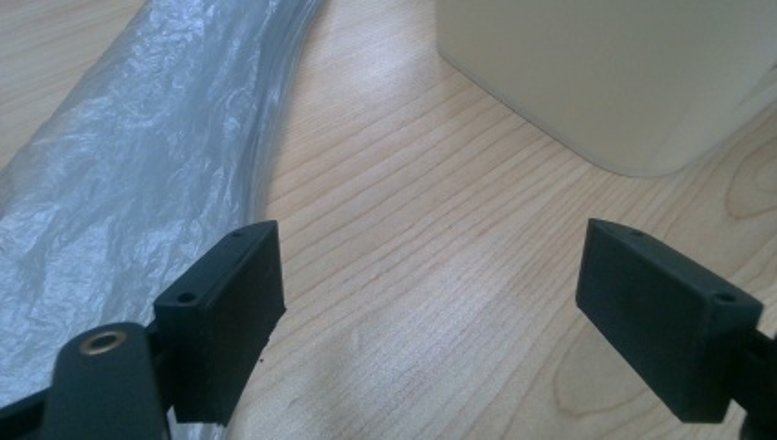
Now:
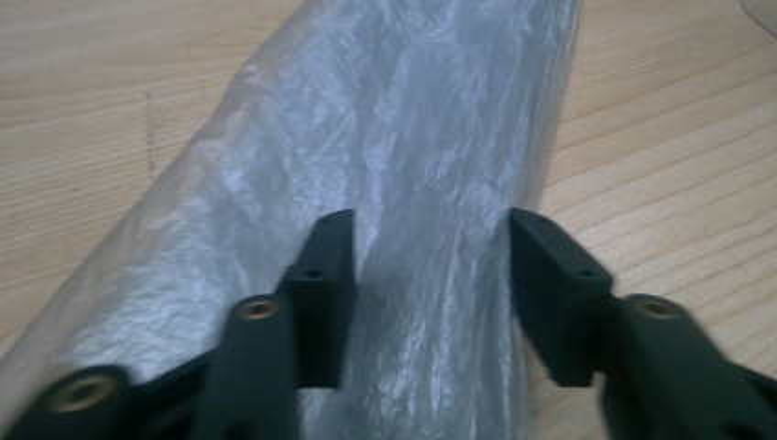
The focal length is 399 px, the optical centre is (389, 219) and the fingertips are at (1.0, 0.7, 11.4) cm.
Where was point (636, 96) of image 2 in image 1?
[340, 141]
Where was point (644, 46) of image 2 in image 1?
[355, 96]
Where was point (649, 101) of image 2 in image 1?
[349, 144]
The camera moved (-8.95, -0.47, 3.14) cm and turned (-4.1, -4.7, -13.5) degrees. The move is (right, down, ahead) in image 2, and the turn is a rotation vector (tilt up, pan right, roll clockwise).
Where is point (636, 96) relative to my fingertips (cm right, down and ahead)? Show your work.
In image 1: (340, 141)
Lens distortion: small
Without the rotation = (340, 141) rotated by (4.1, 4.7, 13.5) degrees = (395, 106)
Shift in x = 395 - 636 = -241 px
Pixels from centre = 395 - 389 = 6 px
Depth = (focal length · move right - pixels from centre · move ahead) / shift = (399 · (-8.95) - 6 · 3.14) / (-241) = (-3571.05 - 18.84) / (-241) = -3589.89 / (-241) = 14.9 cm
Right of the camera = (x - centre x) · depth / focal length = (636 - 389) · 14.9 / 399 = 9.2 cm
Down from the camera = (y - centre y) · depth / focal length = (96 - 219) · 14.9 / 399 = -4.6 cm
From the fingertips = (right, down, depth) - fingertips = (9.2, -4.6, 14.9) - (1.0, 0.7, 11.4) = (8.2, -5.3, 3.5) cm
If I closed now, would that point be between the fingertips? no
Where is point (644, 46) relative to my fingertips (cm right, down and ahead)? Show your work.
In image 1: (355, 96)
Lens distortion: small
Without the rotation = (355, 96) rotated by (4.1, 4.7, 13.5) degrees = (421, 63)
Shift in x = 421 - 644 = -223 px
Pixels from centre = 421 - 389 = 32 px
Depth = (focal length · move right - pixels from centre · move ahead) / shift = (399 · (-8.95) - 32 · 3.14) / (-223) = (-3571.05 - 100.48) / (-223) = -3671.53 / (-223) = 16.5 cm
Right of the camera ≈ 10.7 cm
Down from the camera ≈ -7.2 cm
From the fingertips = (right, down, depth) - fingertips = (10.7, -7.2, 16.5) - (1.0, 0.7, 11.4) = (9.7, -7.9, 5.1) cm
If I closed now, would that point be between the fingertips? no
